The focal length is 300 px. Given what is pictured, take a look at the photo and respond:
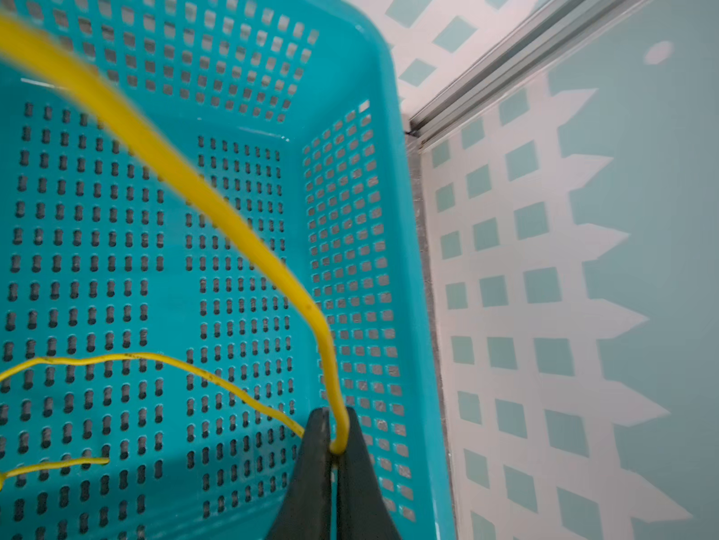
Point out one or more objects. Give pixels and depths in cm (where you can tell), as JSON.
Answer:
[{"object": "teal basket", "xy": [395, 187], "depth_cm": 19.6}, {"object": "yellow cable", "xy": [189, 187]}]

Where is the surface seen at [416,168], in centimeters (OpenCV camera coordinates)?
(6.9, -11.6, 37.6)

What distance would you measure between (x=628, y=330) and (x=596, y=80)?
7.90 inches

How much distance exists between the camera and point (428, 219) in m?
0.440

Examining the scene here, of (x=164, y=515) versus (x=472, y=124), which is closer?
(x=164, y=515)

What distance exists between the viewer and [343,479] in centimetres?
6.9

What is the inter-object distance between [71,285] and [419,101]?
39.5 centimetres

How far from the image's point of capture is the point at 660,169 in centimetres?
24.5

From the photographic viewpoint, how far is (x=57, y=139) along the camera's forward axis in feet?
0.577

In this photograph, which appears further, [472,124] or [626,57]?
[472,124]

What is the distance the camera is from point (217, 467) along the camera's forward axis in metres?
0.202

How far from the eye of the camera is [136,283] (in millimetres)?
189

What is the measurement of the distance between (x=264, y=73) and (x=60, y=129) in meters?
0.140

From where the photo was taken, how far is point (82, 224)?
6.96 inches

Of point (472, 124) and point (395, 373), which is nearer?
point (395, 373)

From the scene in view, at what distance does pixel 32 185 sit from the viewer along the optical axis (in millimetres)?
165

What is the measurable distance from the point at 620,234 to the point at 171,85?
36.5 centimetres

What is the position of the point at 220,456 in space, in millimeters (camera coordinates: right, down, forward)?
(-98, 122, 207)
